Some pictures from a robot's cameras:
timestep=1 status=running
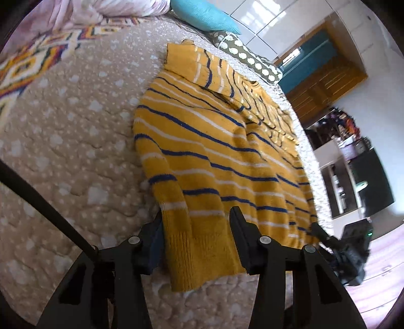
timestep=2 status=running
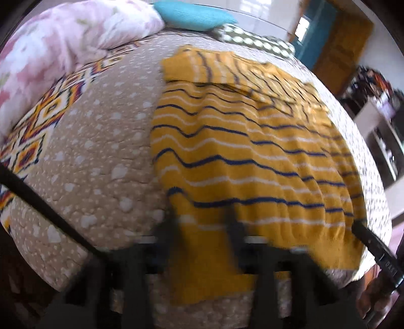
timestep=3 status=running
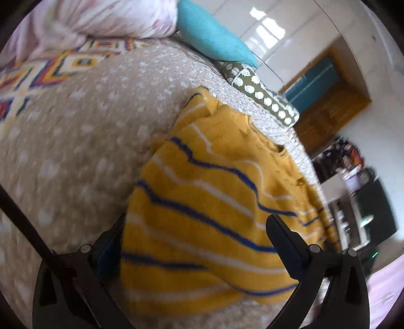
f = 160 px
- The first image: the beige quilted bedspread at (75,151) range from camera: 9.8 cm
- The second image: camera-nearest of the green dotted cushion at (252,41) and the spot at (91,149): the spot at (91,149)
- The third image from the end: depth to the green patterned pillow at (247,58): 57.3 cm
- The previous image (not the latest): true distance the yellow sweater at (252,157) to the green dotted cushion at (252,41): 71.6 cm
